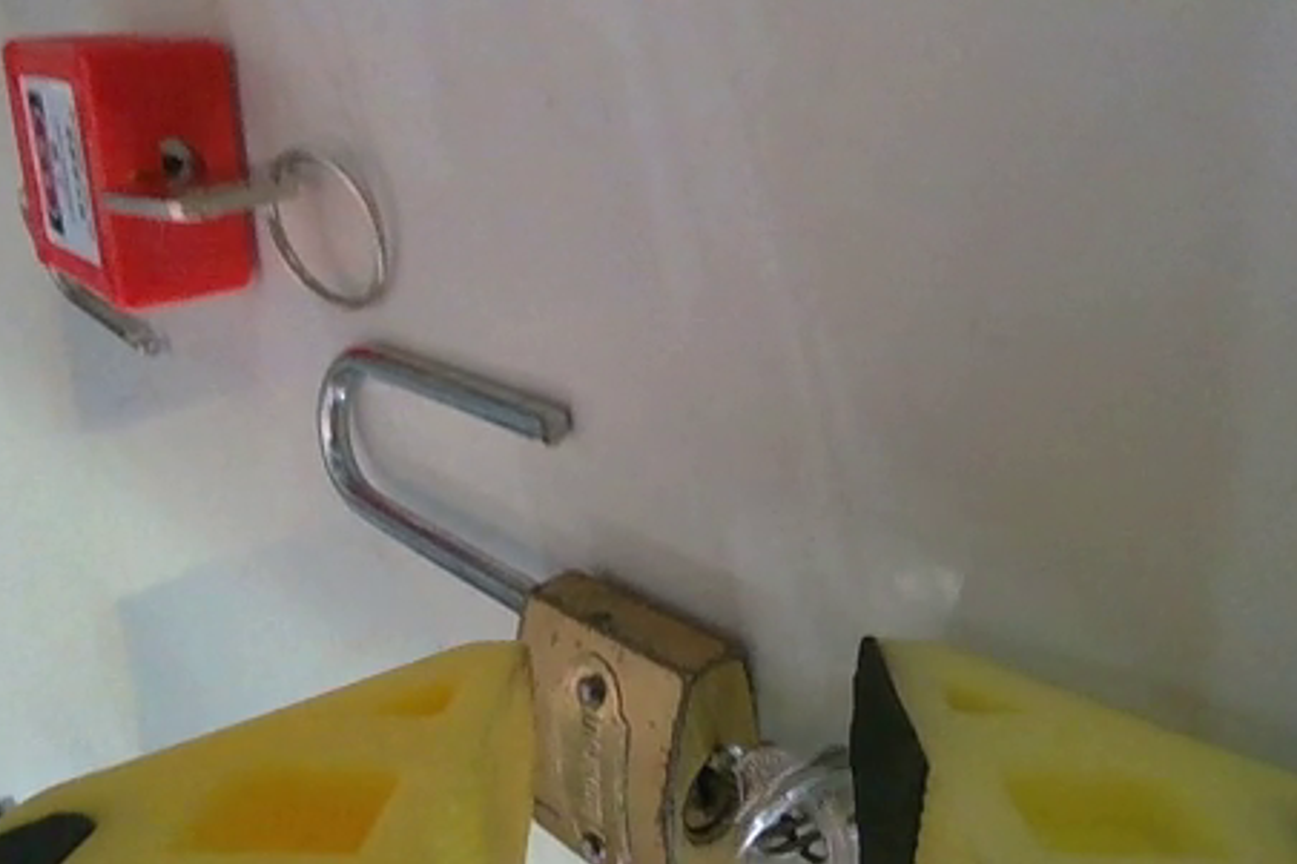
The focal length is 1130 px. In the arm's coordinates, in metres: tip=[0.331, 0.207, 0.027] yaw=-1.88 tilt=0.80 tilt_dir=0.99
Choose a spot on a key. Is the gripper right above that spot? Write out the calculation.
Key: at (790, 813)
Spot straight below the gripper: (819, 625)
Offset right in the picture ≈ 0.001 m
Offset up in the picture ≈ -0.017 m
Picture right, in the arm's axes = (cos(yaw), sin(yaw)) = (cos(-1.88), sin(-1.88)) = (-0.304, -0.953)
Picture up, in the arm's axes = (-sin(yaw), cos(yaw)) = (0.953, -0.304)
Move = offset right × picture right + offset up × picture up = 0.001 × (-0.304, -0.953) + (-0.017) × (0.953, -0.304) = (-0.017, 0.004) m
Goal = tip + move = (0.331, 0.207) + (-0.017, 0.004) = (0.314, 0.211) m
Distance to move = √((-0.017)² + 0.004²) = 0.017 m
Lined up (within 0.02 m)? 0.017 < 0.02, so yes
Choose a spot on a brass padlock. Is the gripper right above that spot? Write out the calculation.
Brass padlock: at (615, 742)
Spot straight below the gripper: (819, 625)
Offset right in the picture ≈ -0.016 m
Offset up in the picture ≈ -0.016 m
Picture right, in the arm's axes = (cos(yaw), sin(yaw)) = (cos(-1.88), sin(-1.88)) = (-0.304, -0.953)
Picture up, in the arm's axes = (-sin(yaw), cos(yaw)) = (0.953, -0.304)
Move = offset right × picture right + offset up × picture up = -0.016 × (-0.304, -0.953) + (-0.016) × (0.953, -0.304) = (-0.010, 0.020) m
Goal = tip + move = (0.331, 0.207) + (-0.010, 0.020) = (0.321, 0.227) m
Distance to move = √((-0.010)² + 0.020²) = 0.022 m
Lined up (within 0.02 m)? 0.022 ≥ 0.02, so no
